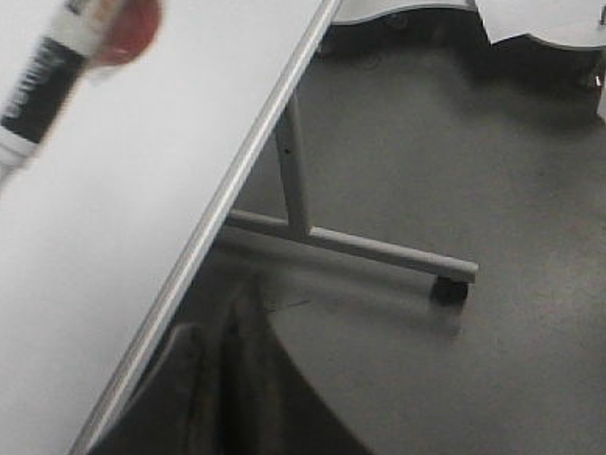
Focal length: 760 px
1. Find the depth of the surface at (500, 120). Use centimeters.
169.4 centimeters
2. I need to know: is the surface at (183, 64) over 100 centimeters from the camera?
Nope
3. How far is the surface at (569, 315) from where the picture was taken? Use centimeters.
137.2 centimeters
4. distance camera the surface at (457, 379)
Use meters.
1.307 meters
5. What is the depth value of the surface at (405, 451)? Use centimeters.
123.3 centimeters
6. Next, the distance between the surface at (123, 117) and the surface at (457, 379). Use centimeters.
96.0 centimeters
